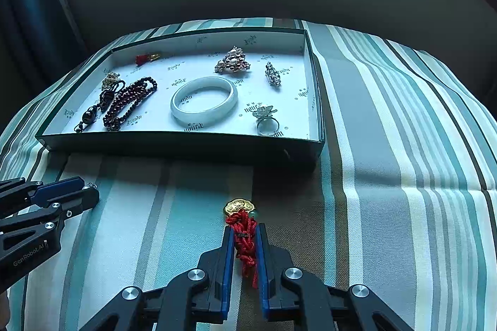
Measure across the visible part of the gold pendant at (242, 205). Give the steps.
Actual size ≈ 1.9 cm
Opposite edges: (224, 208), (252, 204)
Size in the image = √((252 − 224)² + (208 − 204)²) = 28 px
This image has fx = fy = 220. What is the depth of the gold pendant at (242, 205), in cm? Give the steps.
Depth = focal length × actual size / size in the image = 220 × 1.9 / 28 = 14.9 cm
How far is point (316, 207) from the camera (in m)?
0.142
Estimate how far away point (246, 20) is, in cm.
39.3
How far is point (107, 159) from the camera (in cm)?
18.2
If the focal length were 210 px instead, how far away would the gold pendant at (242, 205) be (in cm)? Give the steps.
Depth = focal length × actual size / size in the image = 210 × 1.9 / 28 = 14.2 cm
